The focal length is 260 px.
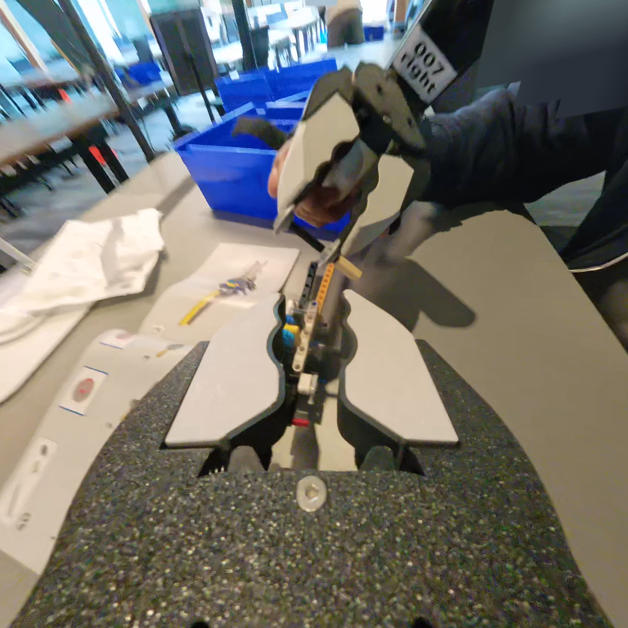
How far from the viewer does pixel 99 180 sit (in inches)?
78.99

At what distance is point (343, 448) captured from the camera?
19.6 cm

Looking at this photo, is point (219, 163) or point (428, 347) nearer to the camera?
point (428, 347)

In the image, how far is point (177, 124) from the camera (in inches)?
100.70

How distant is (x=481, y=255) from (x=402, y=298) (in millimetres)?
121

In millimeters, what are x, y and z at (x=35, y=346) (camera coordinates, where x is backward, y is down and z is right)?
(-293, 37, -310)

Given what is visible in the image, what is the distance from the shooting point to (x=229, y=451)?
0.06 m

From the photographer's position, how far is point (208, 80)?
1.45 meters

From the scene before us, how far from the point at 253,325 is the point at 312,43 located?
6.44 meters

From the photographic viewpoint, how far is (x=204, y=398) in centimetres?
7.2

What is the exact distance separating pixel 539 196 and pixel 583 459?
34.4 cm

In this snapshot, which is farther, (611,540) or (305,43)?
(305,43)

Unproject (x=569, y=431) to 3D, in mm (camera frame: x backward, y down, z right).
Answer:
(-188, 84, 182)

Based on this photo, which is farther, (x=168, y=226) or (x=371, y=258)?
(x=168, y=226)

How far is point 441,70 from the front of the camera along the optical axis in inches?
6.90

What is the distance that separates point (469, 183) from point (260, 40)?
2143 millimetres

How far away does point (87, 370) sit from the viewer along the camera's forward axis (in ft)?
0.73
